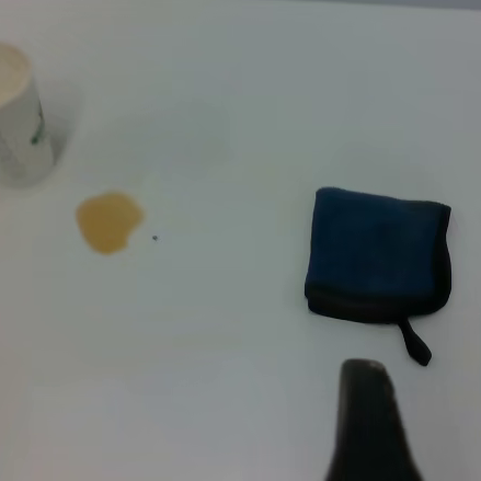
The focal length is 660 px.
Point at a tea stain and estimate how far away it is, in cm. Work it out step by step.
Position in the image: (106, 217)
Opposite edges: (86, 242), (130, 199)
Span in the image = sqrt((130 - 86)^2 + (242 - 199)^2) = 62 px
Physical span: about 5.6 cm
Depth = focal length * physical span / span in the image = 660 * 5.6 / 62 = 59.6 cm
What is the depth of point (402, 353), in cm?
51.2
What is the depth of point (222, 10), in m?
0.75
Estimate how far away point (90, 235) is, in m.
0.59
